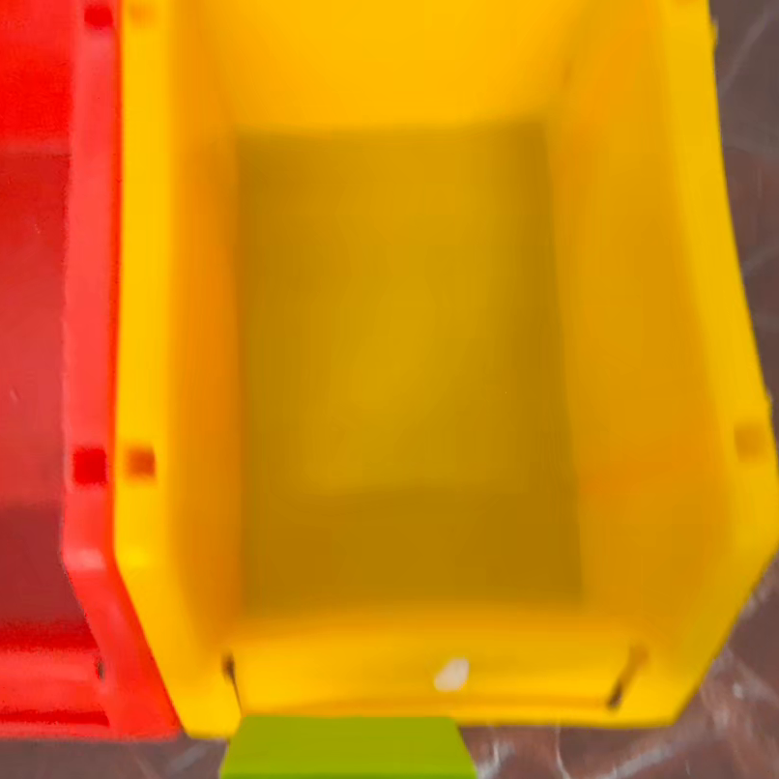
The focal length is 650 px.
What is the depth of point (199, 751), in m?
0.19
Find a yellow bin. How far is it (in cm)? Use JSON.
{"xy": [449, 476], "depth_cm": 19.4}
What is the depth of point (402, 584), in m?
0.19
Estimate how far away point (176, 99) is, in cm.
14.2
